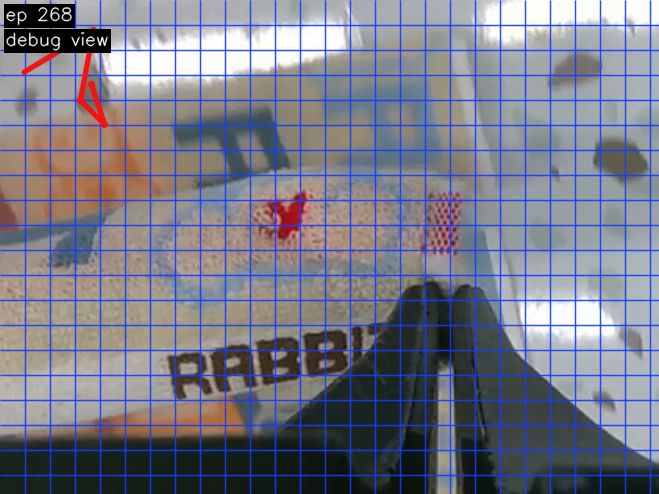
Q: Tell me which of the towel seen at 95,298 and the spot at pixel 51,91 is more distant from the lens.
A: The spot at pixel 51,91.
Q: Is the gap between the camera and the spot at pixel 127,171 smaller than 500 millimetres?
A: Yes.
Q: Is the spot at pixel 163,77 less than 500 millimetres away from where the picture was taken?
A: Yes.
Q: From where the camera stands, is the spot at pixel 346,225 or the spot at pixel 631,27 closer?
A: The spot at pixel 346,225.
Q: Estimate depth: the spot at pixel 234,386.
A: 164 millimetres.
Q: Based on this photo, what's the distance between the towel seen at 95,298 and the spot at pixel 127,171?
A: 186 millimetres.
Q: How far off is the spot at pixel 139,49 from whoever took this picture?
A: 336 millimetres.
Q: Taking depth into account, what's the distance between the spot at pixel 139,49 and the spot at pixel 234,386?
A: 212 millimetres.
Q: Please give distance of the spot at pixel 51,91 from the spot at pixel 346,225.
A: 235 millimetres.
